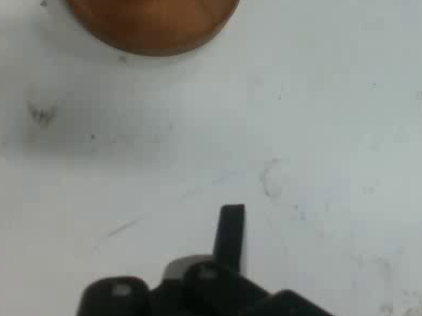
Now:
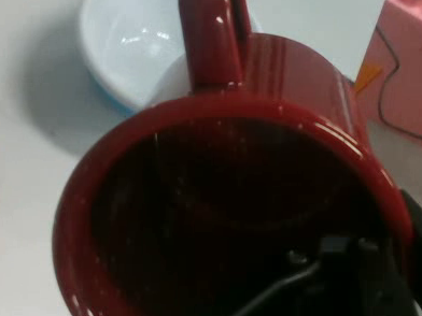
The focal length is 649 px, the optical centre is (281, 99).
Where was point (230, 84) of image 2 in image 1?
out of view
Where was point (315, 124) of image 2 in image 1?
out of view
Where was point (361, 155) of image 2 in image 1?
moved
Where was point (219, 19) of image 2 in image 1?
out of view
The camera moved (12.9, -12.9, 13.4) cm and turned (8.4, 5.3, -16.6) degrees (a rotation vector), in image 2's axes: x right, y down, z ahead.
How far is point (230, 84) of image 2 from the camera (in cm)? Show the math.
Same point in image 1: out of view, so can't triangulate
Depth ≈ 14.9 cm
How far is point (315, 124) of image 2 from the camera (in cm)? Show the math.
Same point in image 1: out of view, so can't triangulate
Depth ≈ 14.4 cm
